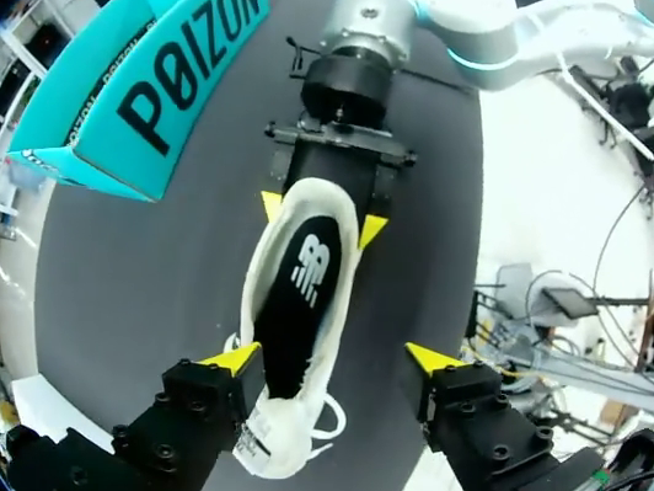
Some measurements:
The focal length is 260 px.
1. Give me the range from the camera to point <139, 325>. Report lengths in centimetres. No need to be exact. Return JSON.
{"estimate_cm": 25}
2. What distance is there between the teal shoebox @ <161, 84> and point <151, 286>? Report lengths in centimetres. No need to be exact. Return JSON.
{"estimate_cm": 23}
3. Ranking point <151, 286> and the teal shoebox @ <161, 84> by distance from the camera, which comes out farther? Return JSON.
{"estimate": "point <151, 286>"}
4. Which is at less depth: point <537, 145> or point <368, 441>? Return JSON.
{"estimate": "point <368, 441>"}
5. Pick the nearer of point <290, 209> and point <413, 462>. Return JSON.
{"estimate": "point <290, 209>"}
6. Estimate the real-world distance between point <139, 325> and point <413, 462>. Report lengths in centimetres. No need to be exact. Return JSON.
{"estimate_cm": 39}
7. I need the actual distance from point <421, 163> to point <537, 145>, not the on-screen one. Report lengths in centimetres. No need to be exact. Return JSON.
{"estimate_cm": 161}
